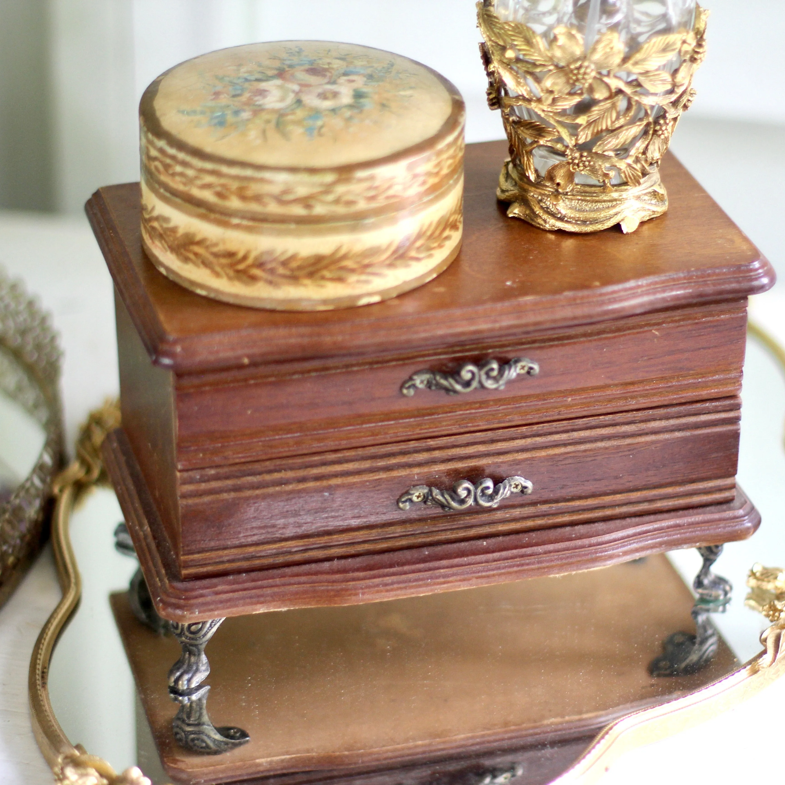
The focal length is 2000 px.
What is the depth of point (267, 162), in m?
0.675
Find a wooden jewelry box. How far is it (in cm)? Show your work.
Location: (436, 411)
Endpoints: (111, 467), (742, 359)
Size in the image = sqrt((742 - 111)^2 + (467 - 359)^2) = 640 px
Physical size: about 23.6 cm
Depth = focal length * physical size / size in the image = 2000 * 23.6 / 640 = 73.8 cm
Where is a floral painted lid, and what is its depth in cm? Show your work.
Location: (299, 105)
Endpoints: (141, 105), (462, 107)
Size in the image = sqrt((462 - 141)^2 + (107 - 105)^2) = 321 px
Physical size: about 11.3 cm
Depth = focal length * physical size / size in the image = 2000 * 11.3 / 321 = 70.4 cm
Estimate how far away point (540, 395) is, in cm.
74.3
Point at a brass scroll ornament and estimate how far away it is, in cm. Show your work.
Location: (465, 493)
Endpoints: (398, 500), (532, 486)
Size in the image = sqrt((532 - 398)^2 + (500 - 486)^2) = 135 px
Physical size: about 5.0 cm
Depth = focal length * physical size / size in the image = 2000 * 5.0 / 135 = 74.1 cm
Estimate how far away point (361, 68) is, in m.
0.733
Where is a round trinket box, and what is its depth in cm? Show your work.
Location: (303, 173)
Endpoints: (142, 173), (463, 175)
Size in the image = sqrt((463 - 142)^2 + (175 - 173)^2) = 321 px
Physical size: about 11.1 cm
Depth = focal length * physical size / size in the image = 2000 * 11.1 / 321 = 69.2 cm
